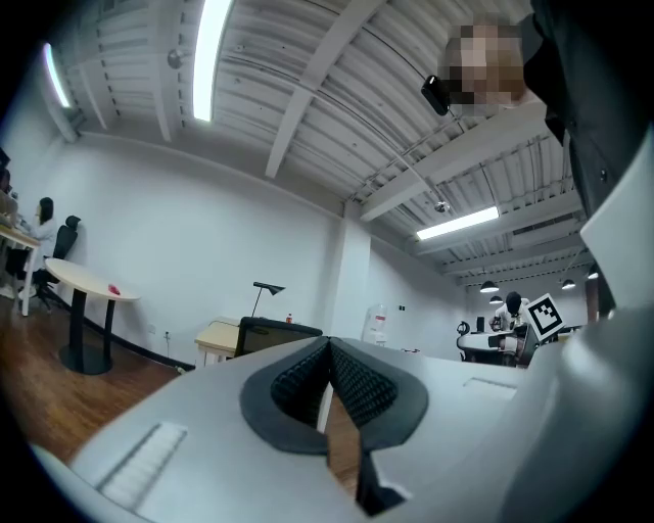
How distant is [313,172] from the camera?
2274 millimetres

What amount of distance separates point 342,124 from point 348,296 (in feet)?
7.519

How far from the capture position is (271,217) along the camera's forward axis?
6.867 ft

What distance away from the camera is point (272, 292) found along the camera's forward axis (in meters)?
1.448

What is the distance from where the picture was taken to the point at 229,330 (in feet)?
3.578

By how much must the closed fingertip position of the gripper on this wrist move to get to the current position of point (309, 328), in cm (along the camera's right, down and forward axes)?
(-11.0, 36.1, 76.3)

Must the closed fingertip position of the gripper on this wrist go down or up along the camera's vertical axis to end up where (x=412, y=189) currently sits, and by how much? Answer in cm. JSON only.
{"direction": "up", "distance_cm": 97.8}

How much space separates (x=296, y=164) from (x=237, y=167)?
90.3cm

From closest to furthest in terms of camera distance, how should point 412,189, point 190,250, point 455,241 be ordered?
point 190,250 → point 412,189 → point 455,241

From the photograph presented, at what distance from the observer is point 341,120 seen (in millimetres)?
1432

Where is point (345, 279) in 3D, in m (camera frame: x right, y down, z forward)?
(0.290, 0.290, 2.224)

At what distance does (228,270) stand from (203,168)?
5.213ft

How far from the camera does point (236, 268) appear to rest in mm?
1767

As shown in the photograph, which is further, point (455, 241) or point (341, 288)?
point (455, 241)

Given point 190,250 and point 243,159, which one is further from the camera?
point 243,159

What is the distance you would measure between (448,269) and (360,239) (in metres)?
3.875

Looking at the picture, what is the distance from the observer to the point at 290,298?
2.037m

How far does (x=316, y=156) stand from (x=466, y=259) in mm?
5014

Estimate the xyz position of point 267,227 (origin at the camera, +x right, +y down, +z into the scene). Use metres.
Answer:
(-0.824, -0.455, 2.044)

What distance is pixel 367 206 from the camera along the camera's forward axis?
2.529m

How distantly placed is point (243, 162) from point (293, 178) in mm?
816

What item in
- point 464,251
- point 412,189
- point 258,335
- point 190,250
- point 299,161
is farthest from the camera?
point 464,251

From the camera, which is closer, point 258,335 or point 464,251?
point 258,335

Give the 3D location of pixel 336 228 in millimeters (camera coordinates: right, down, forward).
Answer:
(185, -549, 2633)

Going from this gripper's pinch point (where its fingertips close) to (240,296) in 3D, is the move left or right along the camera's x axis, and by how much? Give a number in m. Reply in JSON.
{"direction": "left", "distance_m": 1.067}

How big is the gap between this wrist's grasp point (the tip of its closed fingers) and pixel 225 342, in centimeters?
104.3

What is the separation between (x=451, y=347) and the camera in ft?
13.648
